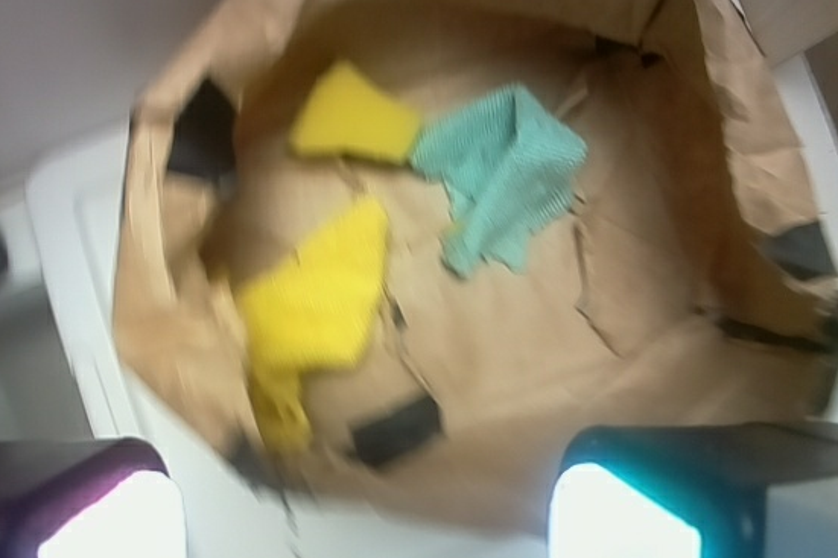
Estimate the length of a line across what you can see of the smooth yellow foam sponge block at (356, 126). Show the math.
Physical size ≈ 5.3 cm
Opposite edges: (307, 99), (407, 155)
Apparent size = √((407 - 307)² + (155 - 99)²) = 115 px
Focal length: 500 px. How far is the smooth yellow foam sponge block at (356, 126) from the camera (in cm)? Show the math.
Depth = focal length × physical size / apparent size = 500 × 5.3 / 115 = 23.0 cm
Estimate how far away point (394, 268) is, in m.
0.249
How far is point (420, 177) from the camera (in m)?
0.249
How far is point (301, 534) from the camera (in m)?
0.260
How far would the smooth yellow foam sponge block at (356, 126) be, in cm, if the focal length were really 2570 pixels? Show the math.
Depth = focal length × physical size / apparent size = 2570 × 5.3 / 115 = 118.4 cm
